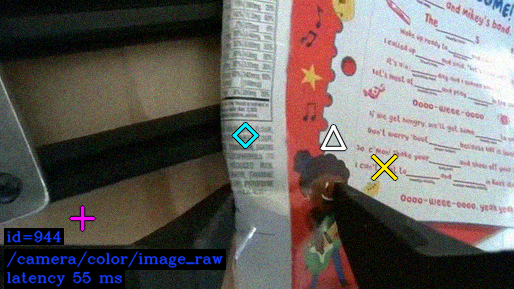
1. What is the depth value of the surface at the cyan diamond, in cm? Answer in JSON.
{"answer_cm": 8.9}
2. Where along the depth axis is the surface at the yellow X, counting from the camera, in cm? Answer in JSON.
{"answer_cm": 11.0}
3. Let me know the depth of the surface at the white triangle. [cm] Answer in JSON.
{"answer_cm": 10.2}
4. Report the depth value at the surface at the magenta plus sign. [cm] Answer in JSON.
{"answer_cm": 10.7}
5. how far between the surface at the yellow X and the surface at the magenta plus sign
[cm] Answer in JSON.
{"answer_cm": 12.9}
